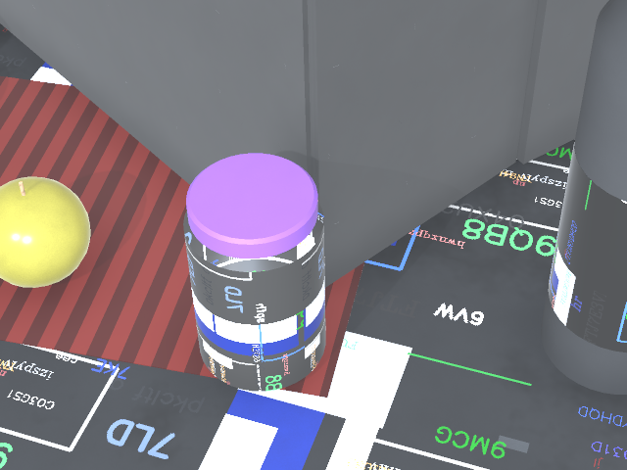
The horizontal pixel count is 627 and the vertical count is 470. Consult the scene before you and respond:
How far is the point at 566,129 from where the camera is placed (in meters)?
0.87

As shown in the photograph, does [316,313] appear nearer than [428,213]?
Yes

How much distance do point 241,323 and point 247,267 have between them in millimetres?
46

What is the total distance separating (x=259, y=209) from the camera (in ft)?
2.14

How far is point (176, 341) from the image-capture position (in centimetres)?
75.9

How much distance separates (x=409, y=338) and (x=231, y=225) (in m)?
0.17

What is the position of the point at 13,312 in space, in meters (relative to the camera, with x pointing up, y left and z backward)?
(-0.050, 0.193, -0.778)

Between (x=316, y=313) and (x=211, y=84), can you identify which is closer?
(x=316, y=313)

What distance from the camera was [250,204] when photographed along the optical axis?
656 mm

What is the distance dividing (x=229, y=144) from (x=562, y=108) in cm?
24.2

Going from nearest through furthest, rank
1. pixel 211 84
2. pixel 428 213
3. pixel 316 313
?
pixel 316 313 < pixel 211 84 < pixel 428 213

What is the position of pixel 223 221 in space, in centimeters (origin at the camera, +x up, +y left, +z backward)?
(0.7, 4.8, -64.6)

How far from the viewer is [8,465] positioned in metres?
0.70

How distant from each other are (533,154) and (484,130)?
0.07m

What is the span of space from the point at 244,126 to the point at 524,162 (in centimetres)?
22.5

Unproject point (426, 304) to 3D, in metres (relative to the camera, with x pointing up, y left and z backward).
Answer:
(-0.045, -0.073, -0.778)

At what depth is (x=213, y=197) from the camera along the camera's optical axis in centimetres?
66.0

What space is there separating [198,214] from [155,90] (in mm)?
202

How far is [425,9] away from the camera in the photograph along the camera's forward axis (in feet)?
2.28

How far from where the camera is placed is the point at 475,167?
0.83 meters

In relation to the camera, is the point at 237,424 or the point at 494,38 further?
the point at 494,38

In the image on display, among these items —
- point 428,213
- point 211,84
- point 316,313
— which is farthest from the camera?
point 428,213

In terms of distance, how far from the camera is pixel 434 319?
76.9 cm
